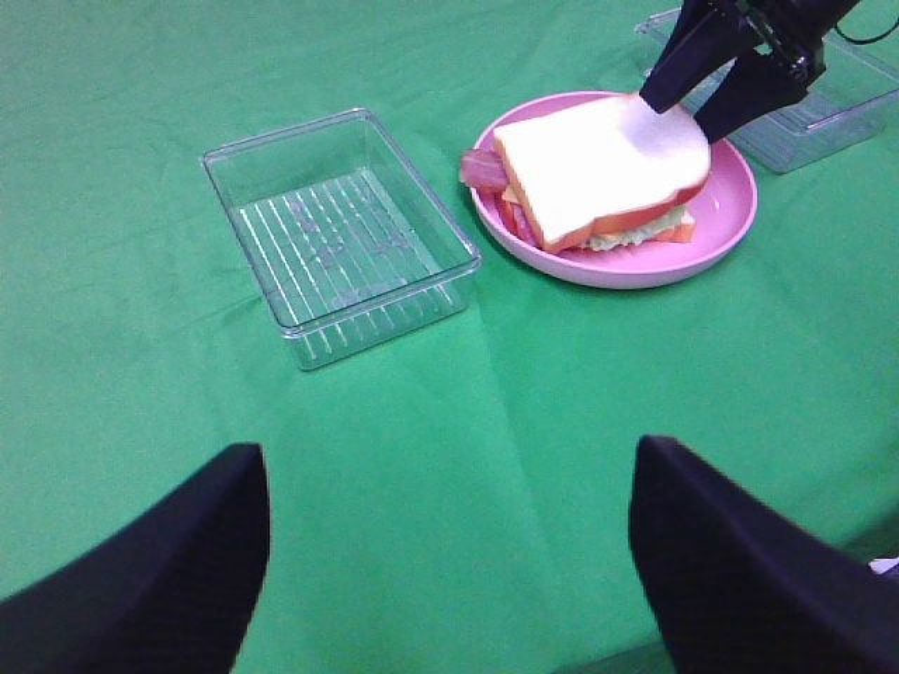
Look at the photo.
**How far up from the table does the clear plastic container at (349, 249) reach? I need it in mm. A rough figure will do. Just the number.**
48

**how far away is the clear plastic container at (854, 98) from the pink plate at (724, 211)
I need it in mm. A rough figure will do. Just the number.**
222

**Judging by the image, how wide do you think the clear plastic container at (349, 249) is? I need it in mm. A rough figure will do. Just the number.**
137

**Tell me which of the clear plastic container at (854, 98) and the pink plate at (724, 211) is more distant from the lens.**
clear plastic container

